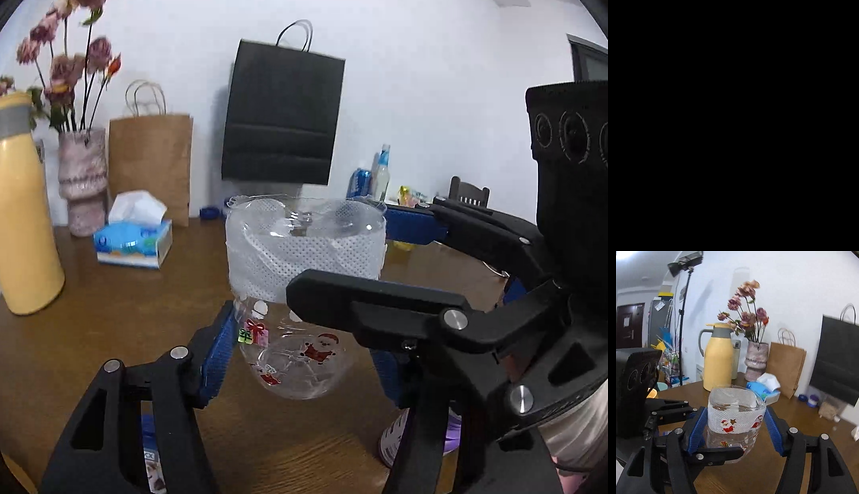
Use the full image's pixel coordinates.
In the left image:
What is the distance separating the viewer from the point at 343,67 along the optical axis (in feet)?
1.50

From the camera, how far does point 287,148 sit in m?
0.51

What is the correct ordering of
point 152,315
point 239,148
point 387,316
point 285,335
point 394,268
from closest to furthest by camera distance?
point 387,316
point 285,335
point 152,315
point 239,148
point 394,268

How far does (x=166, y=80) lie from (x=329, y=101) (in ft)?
1.30

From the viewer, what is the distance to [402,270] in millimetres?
519

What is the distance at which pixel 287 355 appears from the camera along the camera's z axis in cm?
9.1

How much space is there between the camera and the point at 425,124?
2.608 feet

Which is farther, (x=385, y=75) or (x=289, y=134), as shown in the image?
(x=385, y=75)

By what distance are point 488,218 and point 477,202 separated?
1293mm

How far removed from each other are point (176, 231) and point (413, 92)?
90.3cm

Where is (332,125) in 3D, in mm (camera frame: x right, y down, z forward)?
(66, -281, 517)

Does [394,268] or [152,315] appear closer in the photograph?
[152,315]

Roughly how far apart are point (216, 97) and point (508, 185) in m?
1.96

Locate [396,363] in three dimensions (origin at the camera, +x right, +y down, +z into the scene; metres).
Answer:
(0.030, 0.038, 0.070)

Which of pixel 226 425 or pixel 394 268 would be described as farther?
pixel 394 268

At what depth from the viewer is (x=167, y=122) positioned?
42.9 centimetres

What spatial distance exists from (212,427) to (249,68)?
587 mm

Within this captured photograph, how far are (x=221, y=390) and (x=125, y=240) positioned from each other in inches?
11.53

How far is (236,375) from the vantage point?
0.756 ft

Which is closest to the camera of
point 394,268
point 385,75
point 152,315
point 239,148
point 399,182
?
point 152,315

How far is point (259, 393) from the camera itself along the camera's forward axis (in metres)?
0.22

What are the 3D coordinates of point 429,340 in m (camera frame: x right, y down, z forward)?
(0.031, 0.023, 0.052)

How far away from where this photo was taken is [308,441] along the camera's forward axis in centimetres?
17.5
